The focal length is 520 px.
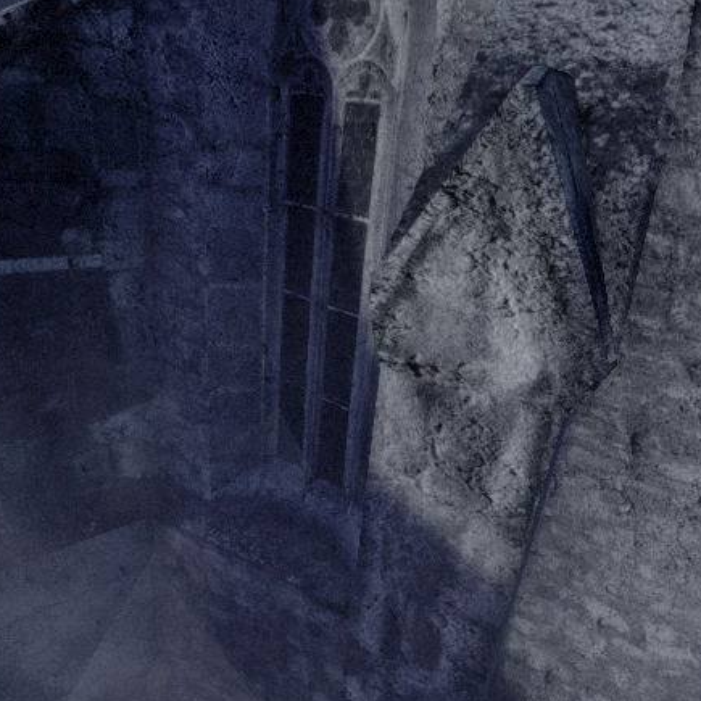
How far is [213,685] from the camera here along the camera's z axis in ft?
15.2

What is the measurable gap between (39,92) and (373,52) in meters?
1.76

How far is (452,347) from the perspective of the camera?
131cm

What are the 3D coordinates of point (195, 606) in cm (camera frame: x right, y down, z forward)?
(-119, 202, 436)

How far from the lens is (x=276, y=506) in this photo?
387cm

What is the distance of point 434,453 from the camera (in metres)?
1.45

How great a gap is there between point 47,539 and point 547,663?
335 cm

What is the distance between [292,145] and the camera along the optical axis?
3092 millimetres

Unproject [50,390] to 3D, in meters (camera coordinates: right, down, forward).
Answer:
(-1.87, 0.25, 3.57)

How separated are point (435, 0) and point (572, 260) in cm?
170

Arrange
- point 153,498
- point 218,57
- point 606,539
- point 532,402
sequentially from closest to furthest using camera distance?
point 532,402 < point 606,539 < point 218,57 < point 153,498

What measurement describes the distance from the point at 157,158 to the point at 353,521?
2643 mm

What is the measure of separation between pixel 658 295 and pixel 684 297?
10 centimetres

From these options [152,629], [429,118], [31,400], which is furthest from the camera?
[152,629]

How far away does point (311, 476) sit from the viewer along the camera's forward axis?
3846mm

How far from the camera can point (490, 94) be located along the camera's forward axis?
1486 millimetres

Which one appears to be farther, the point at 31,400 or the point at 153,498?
the point at 153,498

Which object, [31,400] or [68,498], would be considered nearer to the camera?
[31,400]

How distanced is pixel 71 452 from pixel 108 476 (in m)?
0.35

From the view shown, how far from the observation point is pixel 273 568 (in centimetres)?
373

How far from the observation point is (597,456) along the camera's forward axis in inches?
94.4

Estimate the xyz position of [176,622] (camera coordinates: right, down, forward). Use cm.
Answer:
(-140, 225, 459)
